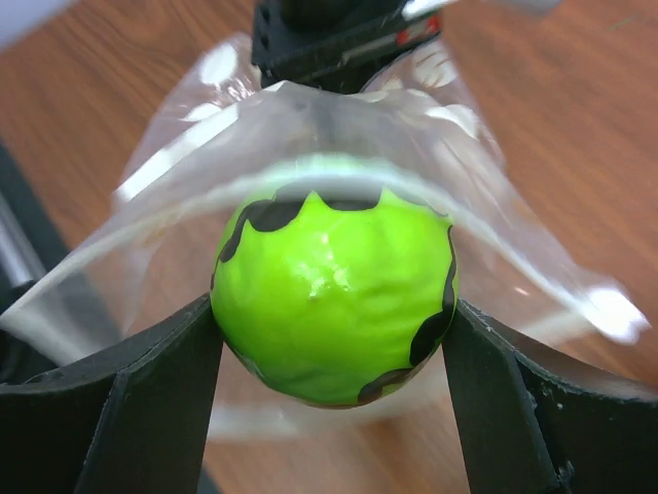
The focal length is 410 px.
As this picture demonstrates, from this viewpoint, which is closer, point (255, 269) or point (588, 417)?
point (588, 417)

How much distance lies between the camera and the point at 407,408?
25.0 cm

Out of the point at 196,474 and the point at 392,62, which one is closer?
the point at 196,474

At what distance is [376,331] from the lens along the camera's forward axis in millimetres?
106

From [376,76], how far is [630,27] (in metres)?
0.227

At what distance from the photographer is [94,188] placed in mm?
317

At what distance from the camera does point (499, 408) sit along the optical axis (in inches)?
3.78

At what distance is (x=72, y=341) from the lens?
283mm

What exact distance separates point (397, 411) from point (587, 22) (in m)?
0.327

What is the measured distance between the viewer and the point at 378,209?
0.114m

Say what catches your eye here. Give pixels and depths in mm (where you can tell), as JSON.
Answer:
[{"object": "glossy green fruit", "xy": [334, 298], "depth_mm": 102}, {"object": "zip-top bag", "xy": [308, 124]}]

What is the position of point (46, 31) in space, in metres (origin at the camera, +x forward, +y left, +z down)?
(0.369, 0.268, -0.205)

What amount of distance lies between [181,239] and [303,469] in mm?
178

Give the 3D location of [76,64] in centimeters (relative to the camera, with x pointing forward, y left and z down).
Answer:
(35.4, 23.1, -16.8)

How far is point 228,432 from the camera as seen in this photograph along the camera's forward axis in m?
0.257

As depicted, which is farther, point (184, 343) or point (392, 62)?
point (392, 62)

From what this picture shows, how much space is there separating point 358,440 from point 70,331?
21.4 centimetres

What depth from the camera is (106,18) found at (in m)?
0.366
